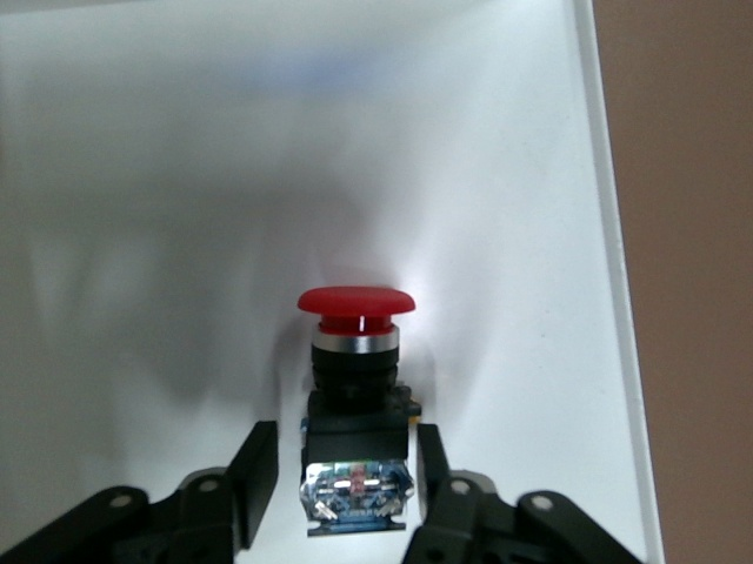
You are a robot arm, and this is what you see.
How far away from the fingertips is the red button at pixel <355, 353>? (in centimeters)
Approx. 4.0 centimeters.

